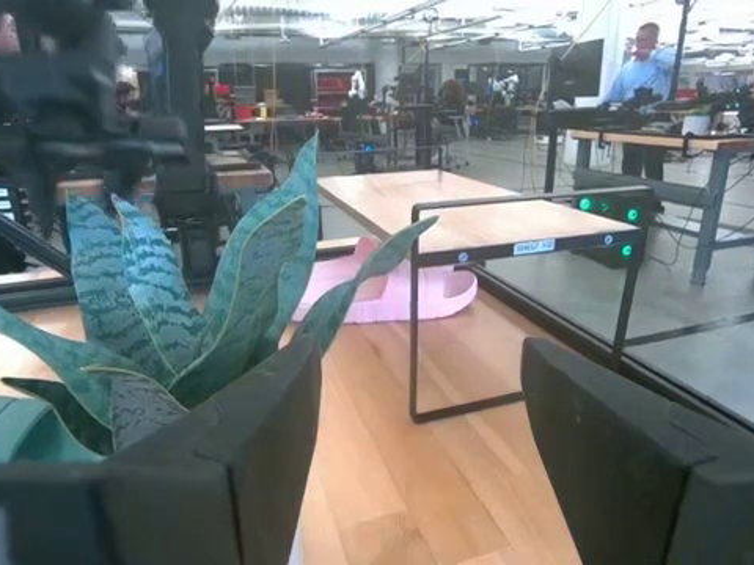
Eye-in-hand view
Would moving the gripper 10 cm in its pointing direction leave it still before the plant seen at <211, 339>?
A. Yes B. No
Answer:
B
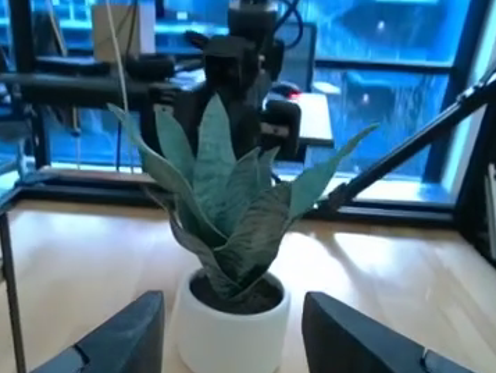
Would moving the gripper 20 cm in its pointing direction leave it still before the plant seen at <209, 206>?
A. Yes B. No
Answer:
A
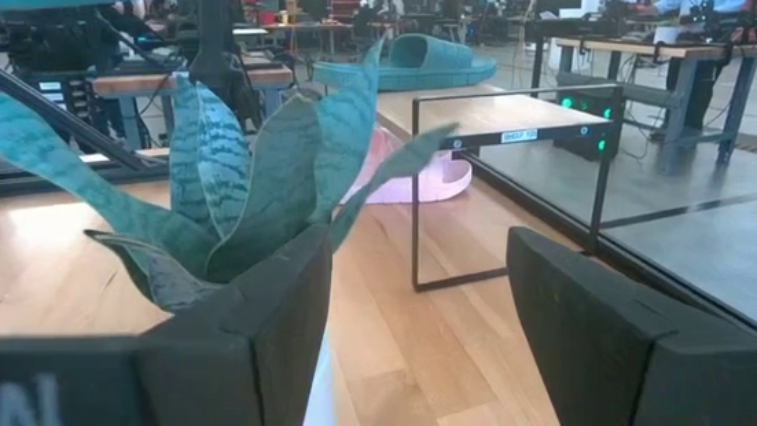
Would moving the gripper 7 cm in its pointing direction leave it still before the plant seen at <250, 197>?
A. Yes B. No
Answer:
B
